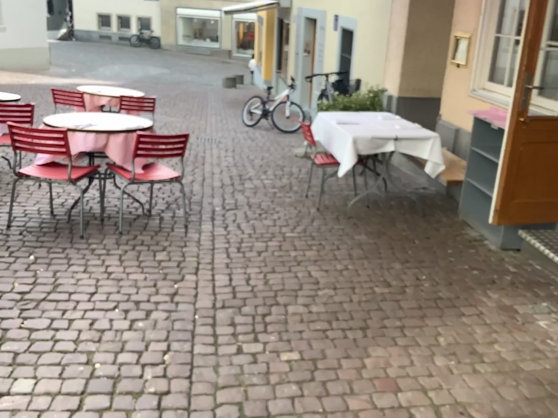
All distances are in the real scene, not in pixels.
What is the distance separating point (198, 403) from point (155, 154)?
2507mm

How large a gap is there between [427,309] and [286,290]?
80cm

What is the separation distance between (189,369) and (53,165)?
212 cm

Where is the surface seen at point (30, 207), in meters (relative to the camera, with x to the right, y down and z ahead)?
(-1.99, -0.01, 4.92)

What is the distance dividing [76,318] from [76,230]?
1553 millimetres

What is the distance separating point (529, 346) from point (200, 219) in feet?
9.18

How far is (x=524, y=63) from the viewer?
3700 millimetres

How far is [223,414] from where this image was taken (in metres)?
2.26

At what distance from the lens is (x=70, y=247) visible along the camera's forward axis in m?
4.03

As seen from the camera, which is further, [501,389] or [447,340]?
[447,340]

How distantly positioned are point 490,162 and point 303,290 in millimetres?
1985

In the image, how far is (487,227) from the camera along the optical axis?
15.7 ft

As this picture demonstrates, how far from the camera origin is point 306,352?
9.07 feet

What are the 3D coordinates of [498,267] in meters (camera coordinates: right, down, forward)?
(1.44, 0.38, 3.98)

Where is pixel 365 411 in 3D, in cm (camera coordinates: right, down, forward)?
(33, 77, 230)

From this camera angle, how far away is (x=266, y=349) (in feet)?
9.12

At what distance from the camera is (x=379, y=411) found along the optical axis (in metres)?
2.30

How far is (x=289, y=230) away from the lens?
4691mm

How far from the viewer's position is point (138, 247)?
415cm
